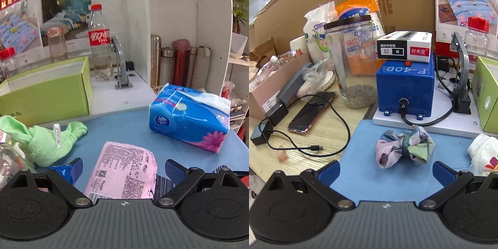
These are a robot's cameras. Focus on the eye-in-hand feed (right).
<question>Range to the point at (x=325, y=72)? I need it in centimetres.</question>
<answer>Approx. 38.8 cm</answer>
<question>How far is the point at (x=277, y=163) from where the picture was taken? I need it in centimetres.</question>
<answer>Approx. 24.1 cm</answer>
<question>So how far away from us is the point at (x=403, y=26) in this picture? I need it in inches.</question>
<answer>Approx. 14.0 in</answer>
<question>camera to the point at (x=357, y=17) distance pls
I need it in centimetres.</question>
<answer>Approx. 19.5 cm</answer>
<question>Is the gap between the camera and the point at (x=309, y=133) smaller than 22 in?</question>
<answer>Yes</answer>
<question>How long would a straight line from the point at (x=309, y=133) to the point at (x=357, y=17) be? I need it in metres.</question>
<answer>Approx. 0.248 m</answer>
